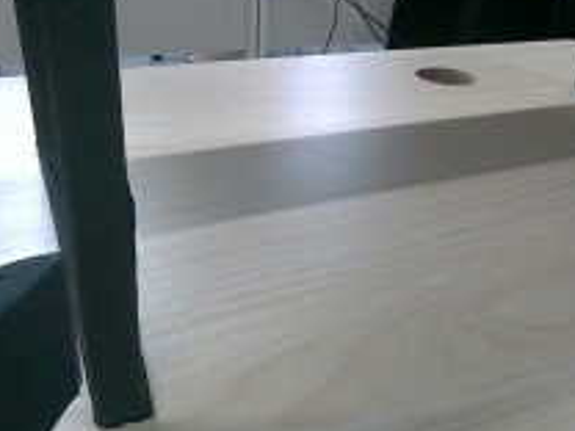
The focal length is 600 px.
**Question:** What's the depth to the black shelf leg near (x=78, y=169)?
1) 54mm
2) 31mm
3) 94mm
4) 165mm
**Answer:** 4) 165mm

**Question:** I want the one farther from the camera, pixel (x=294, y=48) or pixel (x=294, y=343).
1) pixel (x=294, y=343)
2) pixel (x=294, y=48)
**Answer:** 2) pixel (x=294, y=48)

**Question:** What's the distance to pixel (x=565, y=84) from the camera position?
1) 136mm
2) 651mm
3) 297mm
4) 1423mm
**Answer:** 2) 651mm

